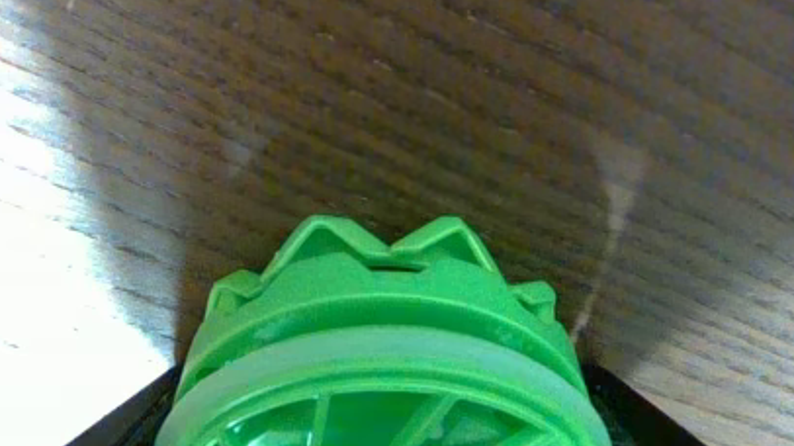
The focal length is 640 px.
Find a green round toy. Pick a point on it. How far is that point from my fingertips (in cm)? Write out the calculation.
Where the fingertips would meet: at (371, 399), depth ≈ 9.5 cm
Green round toy: at (384, 405), depth ≈ 6.9 cm
Forward = object depth − fingertip depth = 6.9 − 9.5 = -2.6 cm
Right of the fingertips ≈ 0.2 cm
Down from the fingertips ≈ -0.9 cm
Total distance = √(forward² + right² + down²) = √((-2.6)² + 0.2² + (-0.9)²) = 2.8 cm
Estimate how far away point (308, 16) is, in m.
0.07
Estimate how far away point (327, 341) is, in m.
0.07
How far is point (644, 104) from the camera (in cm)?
7.1
